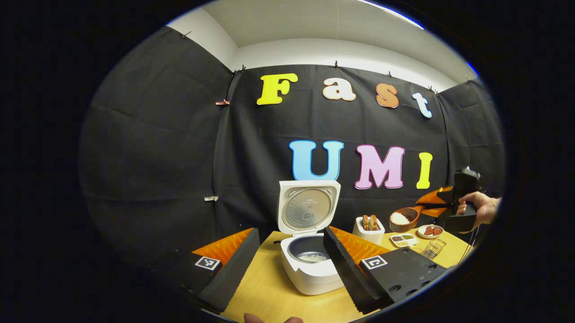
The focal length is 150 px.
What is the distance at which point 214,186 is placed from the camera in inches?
33.54

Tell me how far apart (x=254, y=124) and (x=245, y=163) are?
303 millimetres

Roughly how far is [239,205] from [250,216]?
0.373 ft

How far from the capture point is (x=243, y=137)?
900 mm

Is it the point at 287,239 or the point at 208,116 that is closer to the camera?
the point at 287,239

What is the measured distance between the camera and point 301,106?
868mm

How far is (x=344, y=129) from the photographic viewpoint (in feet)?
2.676

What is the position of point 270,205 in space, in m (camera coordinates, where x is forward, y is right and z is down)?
(0.847, -0.107, 0.295)

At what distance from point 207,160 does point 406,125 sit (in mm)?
1391

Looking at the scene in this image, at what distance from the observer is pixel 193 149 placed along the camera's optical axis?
0.707 meters

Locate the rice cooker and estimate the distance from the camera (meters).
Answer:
(310, 264), 0.277 meters

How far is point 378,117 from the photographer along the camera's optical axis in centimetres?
78.0

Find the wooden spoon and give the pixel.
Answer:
(406,218)

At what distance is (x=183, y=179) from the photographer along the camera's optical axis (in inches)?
24.87

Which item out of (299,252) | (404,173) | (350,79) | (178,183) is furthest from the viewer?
(350,79)

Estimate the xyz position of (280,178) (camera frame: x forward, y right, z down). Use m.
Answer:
(0.856, -0.042, 0.103)

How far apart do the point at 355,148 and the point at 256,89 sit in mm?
847

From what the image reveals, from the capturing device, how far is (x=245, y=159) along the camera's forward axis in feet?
2.924
